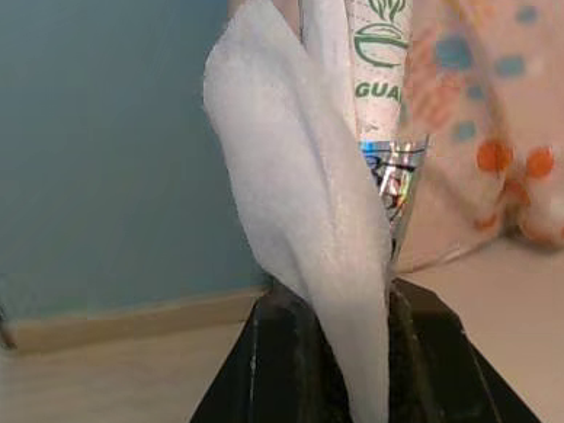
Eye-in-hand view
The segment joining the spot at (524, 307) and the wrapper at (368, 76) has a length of 44.6 cm.
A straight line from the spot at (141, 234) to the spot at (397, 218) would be 84.8 cm long.
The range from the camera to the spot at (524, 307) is 49.2 cm.
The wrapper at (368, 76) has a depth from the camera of 10.3 cm.
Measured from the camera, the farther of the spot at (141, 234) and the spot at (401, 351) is the spot at (141, 234).
